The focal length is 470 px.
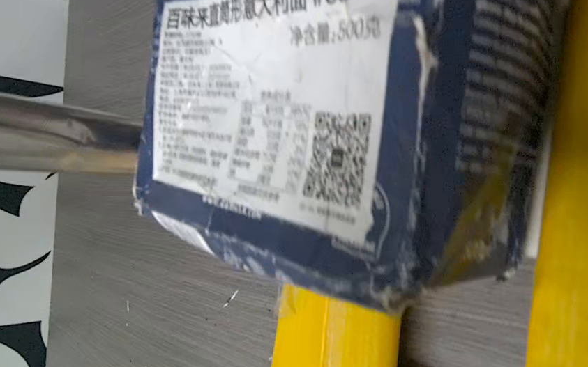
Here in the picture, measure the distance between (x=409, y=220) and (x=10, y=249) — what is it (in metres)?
0.778

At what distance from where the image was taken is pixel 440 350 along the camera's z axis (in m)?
0.244

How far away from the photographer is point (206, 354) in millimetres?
408

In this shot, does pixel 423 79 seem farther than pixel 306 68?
No

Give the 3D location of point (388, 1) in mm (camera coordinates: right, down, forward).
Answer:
(23, -41, 109)

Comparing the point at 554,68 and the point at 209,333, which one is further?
the point at 209,333

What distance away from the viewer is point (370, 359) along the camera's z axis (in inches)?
9.60

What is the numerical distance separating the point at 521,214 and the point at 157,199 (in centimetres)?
13.1

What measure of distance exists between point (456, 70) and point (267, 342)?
0.290 meters

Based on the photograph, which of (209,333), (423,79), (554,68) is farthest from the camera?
(209,333)

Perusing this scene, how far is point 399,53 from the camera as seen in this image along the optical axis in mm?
105

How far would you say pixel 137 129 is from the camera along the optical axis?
0.785 ft

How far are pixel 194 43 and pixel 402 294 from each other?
0.395 feet

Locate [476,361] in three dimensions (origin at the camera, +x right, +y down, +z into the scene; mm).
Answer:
(93, 84, 227)

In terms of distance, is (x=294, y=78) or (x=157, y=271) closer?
(x=294, y=78)

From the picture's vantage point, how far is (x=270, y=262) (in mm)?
135

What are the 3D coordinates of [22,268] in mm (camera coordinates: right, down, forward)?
(-383, 114, 759)

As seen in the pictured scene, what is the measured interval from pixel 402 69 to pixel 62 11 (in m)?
0.798

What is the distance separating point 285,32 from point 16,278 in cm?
74.7

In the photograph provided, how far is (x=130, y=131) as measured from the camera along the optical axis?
237mm

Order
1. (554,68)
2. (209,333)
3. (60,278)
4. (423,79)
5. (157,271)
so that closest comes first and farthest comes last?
(423,79), (554,68), (209,333), (157,271), (60,278)

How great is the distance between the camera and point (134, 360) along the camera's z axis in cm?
50.6

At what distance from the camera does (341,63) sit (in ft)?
0.397
